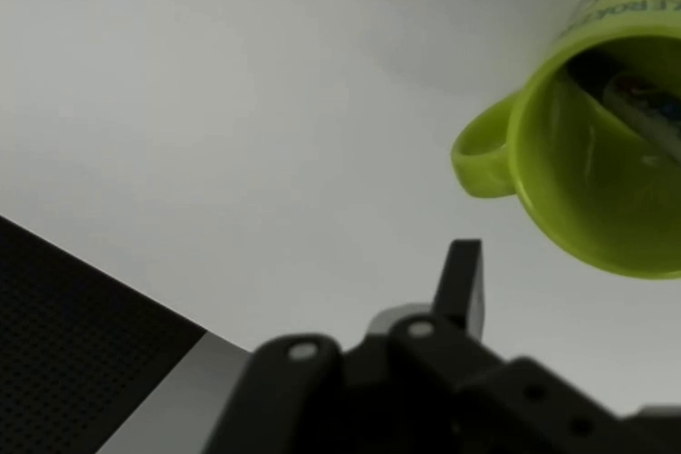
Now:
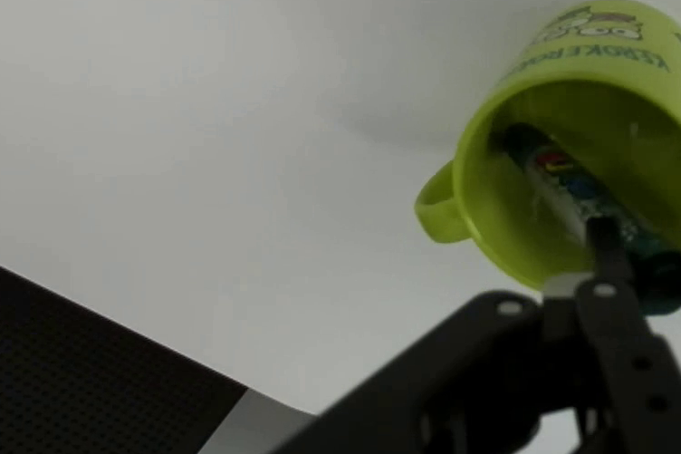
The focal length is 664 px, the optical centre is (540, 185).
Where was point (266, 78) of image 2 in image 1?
[216, 12]
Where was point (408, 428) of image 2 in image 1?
on the gripper
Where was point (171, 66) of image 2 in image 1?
out of view
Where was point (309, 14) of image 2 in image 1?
out of view
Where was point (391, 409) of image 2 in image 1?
on the gripper
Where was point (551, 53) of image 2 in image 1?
moved
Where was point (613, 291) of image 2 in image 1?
on the gripper
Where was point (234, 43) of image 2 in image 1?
out of view
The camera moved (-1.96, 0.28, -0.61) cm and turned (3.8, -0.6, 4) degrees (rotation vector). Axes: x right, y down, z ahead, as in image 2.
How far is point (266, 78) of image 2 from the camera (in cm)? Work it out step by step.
In image 1: (216, 12)
Lens distortion: small
Without the rotation = (216, 12) rotated by (-3.8, 0.6, -4) degrees = (219, 81)
Parallax in x = 219 - 266 = -47 px
Pixels from centre = 219 - 540 = -321 px
Depth = (focal length · move right - pixels from centre · move ahead) / parallax = (664 · (-1.96) - (-321) · (-0.61)) / (-47) = (-1301.44 - 195.81) / (-47) = -1497.25 / (-47) = 31.9 cm
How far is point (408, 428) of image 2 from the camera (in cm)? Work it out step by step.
In image 1: it moves with the camera, so can't triangulate
Depth ≈ 9.1 cm
